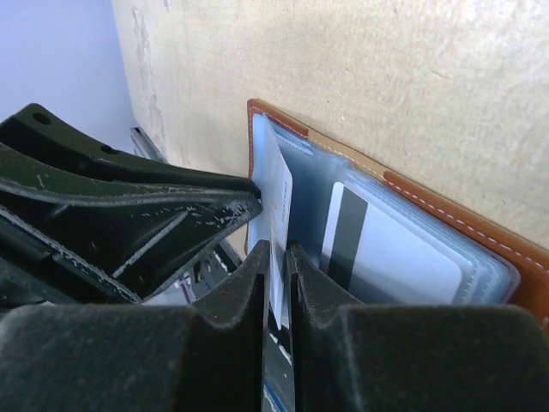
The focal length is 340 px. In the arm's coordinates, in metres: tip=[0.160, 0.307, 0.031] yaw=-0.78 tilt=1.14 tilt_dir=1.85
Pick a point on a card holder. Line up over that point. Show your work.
Card holder: at (527, 257)
Spot straight below the gripper: (316, 235)
Offset right in the picture ≈ 0.083 m
Offset up in the picture ≈ 0.034 m, ignoring height (the point only appears below the landing spot because of the viewpoint)
Picture right, in the arm's axes = (cos(yaw), sin(yaw)) = (cos(-0.78), sin(-0.78)) = (0.711, -0.703)
Picture up, in the arm's axes = (-sin(yaw), cos(yaw)) = (0.703, 0.711)
Move = offset right × picture right + offset up × picture up = 0.083 × (0.711, -0.703) + 0.034 × (0.703, 0.711) = (0.083, -0.034) m
New position = tip + move = (0.160, 0.307) + (0.083, -0.034) = (0.243, 0.273) m
Distance to move = √(0.083² + (-0.034)²) = 0.090 m
Lined up before moving (within 0.02 m)? 0.090 ≥ 0.02, so no
